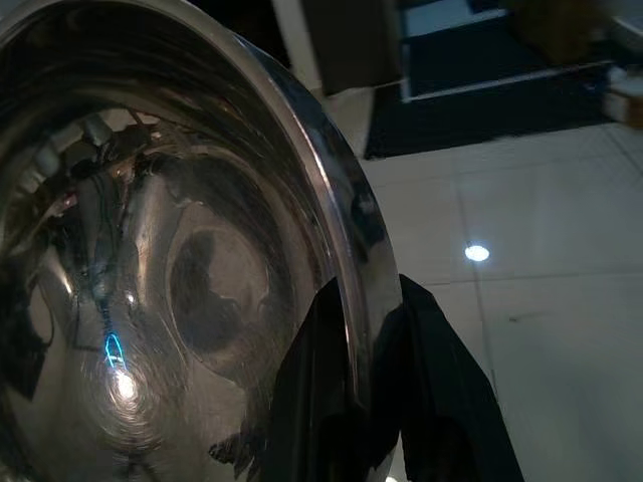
**Question:** Camera-to-pixel (260, 85) range?
[1] 12.8 centimetres [2] 22.1 centimetres [3] 7.4 centimetres [4] 38.4 centimetres
**Answer:** 3

**Question:** depth from camera for pixel (159, 196)
[1] 29.6 centimetres [2] 14.2 centimetres
**Answer:** 2

**Question:** Compared to pixel (347, 381), how much farther from the lens is pixel (276, 287)?
[1] 5.1 centimetres [2] 9.2 centimetres
**Answer:** 1

**Question:** nearer the camera? pixel (222, 228) or pixel (342, 258)
[1] pixel (342, 258) [2] pixel (222, 228)
**Answer:** 1

**Question:** Camera distance of pixel (187, 87)?
[1] 11.3 centimetres [2] 19.4 centimetres
**Answer:** 1

**Question:** Distance, pixel (222, 228) to pixel (187, 87)?
[1] 2.3 centimetres [2] 4.3 centimetres
**Answer:** 2

**Question:** how far between pixel (347, 381) and pixel (342, 258)
[1] 3.3 centimetres [2] 2.1 centimetres [3] 5.4 centimetres [4] 8.8 centimetres
**Answer:** 2

